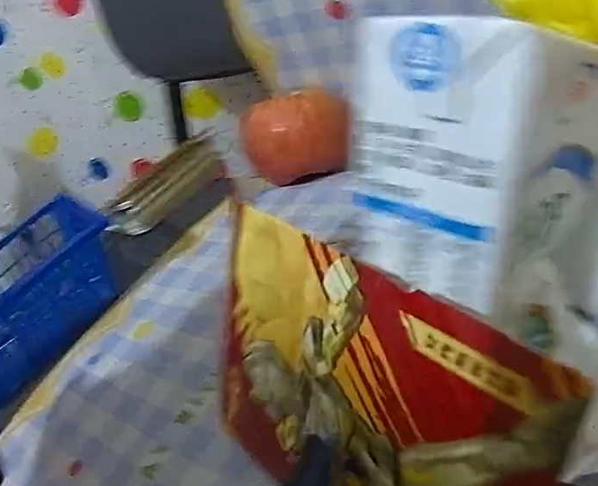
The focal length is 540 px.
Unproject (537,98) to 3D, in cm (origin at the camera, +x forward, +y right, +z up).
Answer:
(8.8, 4.2, 2.8)

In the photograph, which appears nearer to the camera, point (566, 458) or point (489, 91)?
point (566, 458)

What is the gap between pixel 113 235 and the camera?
16.84 inches

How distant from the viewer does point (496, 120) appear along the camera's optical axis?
9.0 cm

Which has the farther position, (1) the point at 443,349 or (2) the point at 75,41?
(2) the point at 75,41

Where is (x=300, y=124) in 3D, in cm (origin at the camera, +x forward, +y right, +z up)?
(36.0, -0.1, 8.1)

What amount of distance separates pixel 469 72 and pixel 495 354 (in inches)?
2.05

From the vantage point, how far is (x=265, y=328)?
5.48 inches

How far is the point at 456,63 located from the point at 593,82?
0.038 metres

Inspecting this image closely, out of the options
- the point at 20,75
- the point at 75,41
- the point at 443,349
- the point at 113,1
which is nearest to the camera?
the point at 443,349

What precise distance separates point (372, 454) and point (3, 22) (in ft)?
2.557

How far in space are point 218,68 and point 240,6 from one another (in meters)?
0.068

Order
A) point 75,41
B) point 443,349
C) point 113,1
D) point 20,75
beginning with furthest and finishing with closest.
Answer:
point 20,75
point 75,41
point 113,1
point 443,349

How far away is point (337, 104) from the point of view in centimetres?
37.3

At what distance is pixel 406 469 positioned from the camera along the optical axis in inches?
3.60

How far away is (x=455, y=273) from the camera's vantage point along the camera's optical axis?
102 millimetres

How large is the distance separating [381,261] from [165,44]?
40.2cm

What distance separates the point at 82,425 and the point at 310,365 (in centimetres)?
18.4

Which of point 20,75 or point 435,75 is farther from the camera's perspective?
point 20,75

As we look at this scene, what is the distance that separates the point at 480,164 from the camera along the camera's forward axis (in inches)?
3.71

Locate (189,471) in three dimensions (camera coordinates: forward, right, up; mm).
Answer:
(191, -45, -86)

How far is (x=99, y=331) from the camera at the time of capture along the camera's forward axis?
32.1cm

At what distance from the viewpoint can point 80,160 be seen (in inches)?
29.67
